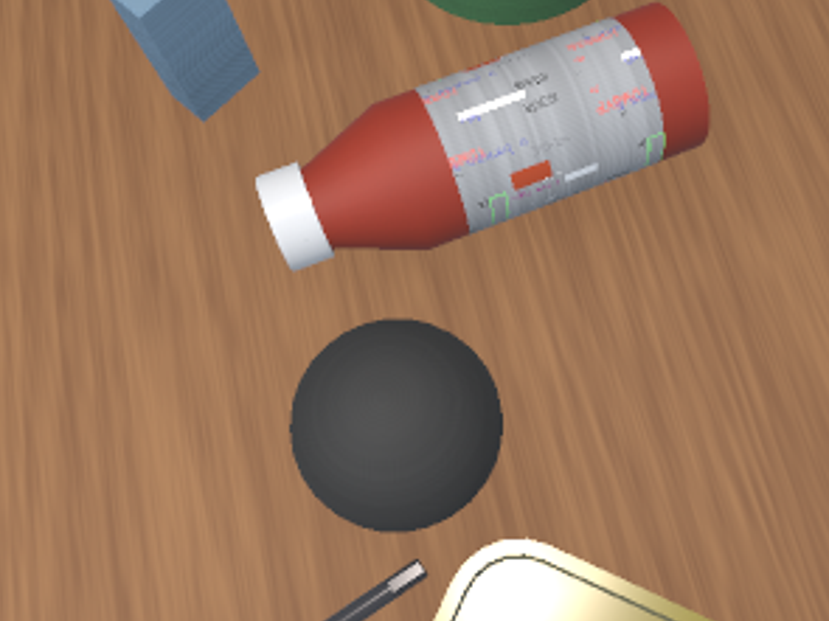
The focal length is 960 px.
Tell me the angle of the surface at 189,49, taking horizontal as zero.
90°
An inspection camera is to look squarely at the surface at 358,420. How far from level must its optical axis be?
74°
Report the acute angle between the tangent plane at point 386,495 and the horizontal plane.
53°
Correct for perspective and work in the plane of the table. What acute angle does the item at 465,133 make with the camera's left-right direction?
20°
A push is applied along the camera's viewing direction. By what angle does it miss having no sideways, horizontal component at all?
21°
